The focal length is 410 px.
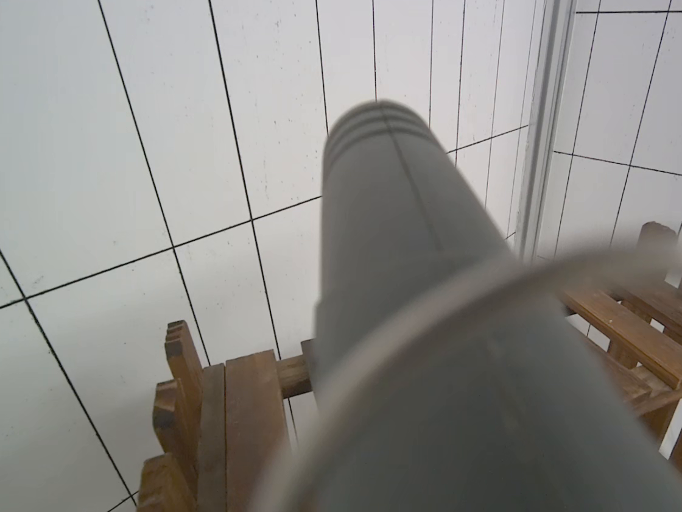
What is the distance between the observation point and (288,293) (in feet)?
1.168

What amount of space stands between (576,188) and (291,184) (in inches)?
17.45

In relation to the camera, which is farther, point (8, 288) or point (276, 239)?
point (276, 239)

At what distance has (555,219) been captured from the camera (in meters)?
0.595

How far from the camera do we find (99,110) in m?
0.231

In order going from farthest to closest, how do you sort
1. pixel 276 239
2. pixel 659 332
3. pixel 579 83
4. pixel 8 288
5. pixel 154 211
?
pixel 579 83
pixel 276 239
pixel 154 211
pixel 8 288
pixel 659 332

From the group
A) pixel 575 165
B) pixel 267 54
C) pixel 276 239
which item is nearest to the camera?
pixel 267 54

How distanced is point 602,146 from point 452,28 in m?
0.283

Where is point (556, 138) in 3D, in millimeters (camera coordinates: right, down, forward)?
(310, -157, 556)

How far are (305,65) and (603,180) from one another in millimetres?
443

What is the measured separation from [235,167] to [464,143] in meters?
0.271

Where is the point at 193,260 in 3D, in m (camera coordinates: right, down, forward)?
(-0.093, 0.004, 0.287)

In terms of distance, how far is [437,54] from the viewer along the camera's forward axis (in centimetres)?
38.6

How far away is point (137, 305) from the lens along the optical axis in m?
0.266

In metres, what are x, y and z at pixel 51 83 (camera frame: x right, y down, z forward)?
(-0.129, -0.073, 0.217)

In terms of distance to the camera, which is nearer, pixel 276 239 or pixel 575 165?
pixel 276 239

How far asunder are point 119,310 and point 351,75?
22.8 cm

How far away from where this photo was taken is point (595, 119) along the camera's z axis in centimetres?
51.0

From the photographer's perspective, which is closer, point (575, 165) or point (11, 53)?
point (11, 53)

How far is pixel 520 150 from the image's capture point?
1.794ft

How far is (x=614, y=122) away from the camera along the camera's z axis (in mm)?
495

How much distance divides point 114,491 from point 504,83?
51.1cm

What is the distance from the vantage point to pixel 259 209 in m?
0.316
